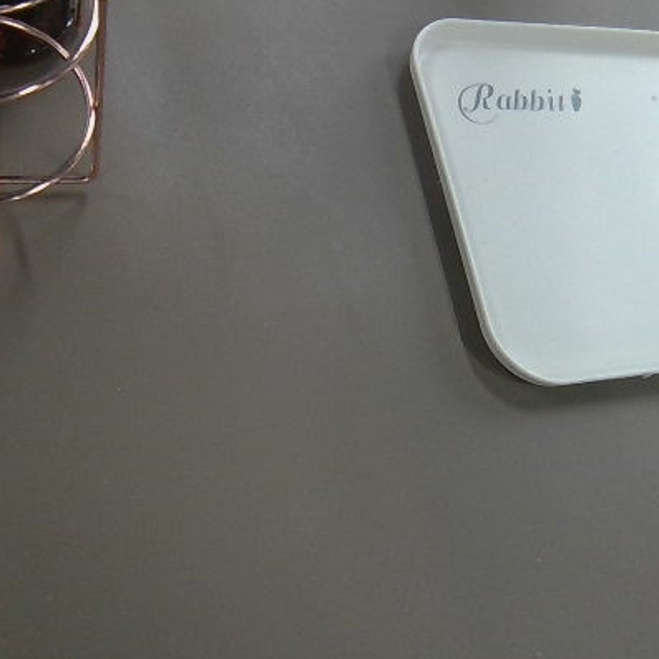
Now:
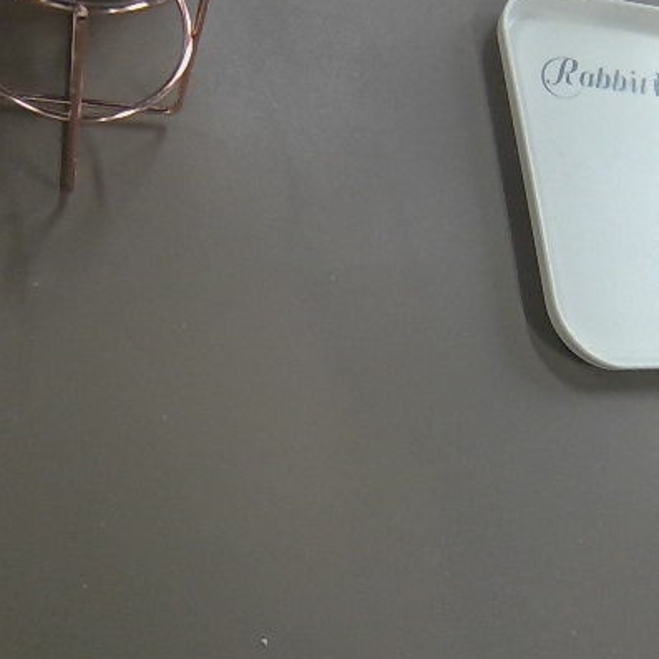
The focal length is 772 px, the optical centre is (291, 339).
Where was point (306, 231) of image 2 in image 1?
[234, 281]
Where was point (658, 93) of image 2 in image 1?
[576, 109]
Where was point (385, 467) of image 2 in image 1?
[332, 508]
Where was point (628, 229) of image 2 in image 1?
[558, 245]
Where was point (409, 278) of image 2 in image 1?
[341, 316]
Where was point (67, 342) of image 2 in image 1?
[0, 418]
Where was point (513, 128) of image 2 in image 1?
[434, 158]
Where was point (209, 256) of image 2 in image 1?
[139, 317]
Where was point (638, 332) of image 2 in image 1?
[576, 346]
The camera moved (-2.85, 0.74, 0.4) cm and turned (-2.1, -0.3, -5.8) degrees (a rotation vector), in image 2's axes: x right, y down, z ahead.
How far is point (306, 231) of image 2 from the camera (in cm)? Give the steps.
Match in image 1: (234, 281)
Lens distortion: small
Without the rotation = (234, 281) rotated by (2.1, 0.3, 5.8) degrees = (245, 247)
Disparity in x = 245 - 306 = -61 px
Pixels from centre = 245 - 291 = -46 px
Depth = (focal length * move right - pixels from centre * move ahead) / disparity = (772 * (-2.85) - (-46) * 0.4) / (-61) = (-2200.2 - (-18.4)) / (-61) = -2181.8 / (-61) = 35.8 cm
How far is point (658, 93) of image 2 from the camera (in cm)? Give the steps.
Match in image 1: (576, 109)
Lens distortion: small
Without the rotation = (576, 109) rotated by (2.1, 0.3, 5.8) degrees = (607, 108)
Disparity in x = 607 - 658 = -51 px
Pixels from centre = 607 - 291 = 316 px
Depth = (focal length * move right - pixels from centre * move ahead) / disparity = (772 * (-2.85) - 316 * 0.4) / (-51) = (-2200.2 - 126.4) / (-51) = -2326.6 / (-51) = 45.6 cm
